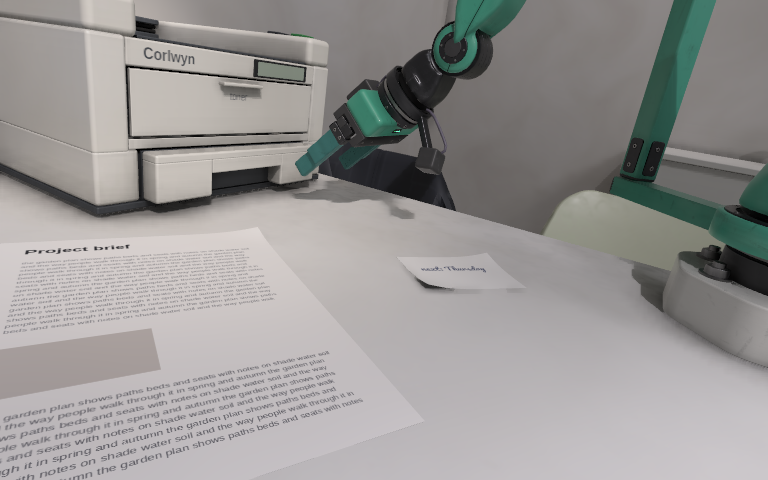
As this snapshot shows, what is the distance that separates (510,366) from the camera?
0.303m

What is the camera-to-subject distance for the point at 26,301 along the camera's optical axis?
29.4cm

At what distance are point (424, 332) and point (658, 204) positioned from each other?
15.02 inches

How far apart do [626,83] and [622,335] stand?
2.203 metres

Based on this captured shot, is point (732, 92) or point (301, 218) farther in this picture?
point (732, 92)

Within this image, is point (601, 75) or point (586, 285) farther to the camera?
point (601, 75)

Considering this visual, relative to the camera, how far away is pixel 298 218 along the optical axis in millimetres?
535

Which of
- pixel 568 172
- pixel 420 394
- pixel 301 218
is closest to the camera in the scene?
pixel 420 394

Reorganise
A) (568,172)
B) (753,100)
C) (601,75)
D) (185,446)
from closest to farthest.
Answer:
1. (185,446)
2. (753,100)
3. (601,75)
4. (568,172)

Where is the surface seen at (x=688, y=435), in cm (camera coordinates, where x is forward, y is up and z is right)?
(26.2, -11.2, 17.4)

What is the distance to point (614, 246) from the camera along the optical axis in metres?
0.915

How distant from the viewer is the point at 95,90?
40.8cm

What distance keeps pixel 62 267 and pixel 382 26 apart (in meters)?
1.982

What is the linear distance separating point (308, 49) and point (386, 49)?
1.632 meters

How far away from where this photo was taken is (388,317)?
0.342 metres

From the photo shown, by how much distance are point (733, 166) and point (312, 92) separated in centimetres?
160.1

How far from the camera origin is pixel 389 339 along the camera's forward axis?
313 millimetres

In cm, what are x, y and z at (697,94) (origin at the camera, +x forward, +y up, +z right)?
(204.9, 64.9, 139.9)

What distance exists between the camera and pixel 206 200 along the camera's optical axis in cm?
55.0

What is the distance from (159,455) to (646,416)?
0.264 meters

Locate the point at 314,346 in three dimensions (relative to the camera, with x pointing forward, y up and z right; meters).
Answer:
(0.292, -0.068, -0.044)

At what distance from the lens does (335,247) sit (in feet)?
1.521

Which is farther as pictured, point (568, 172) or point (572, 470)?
point (568, 172)
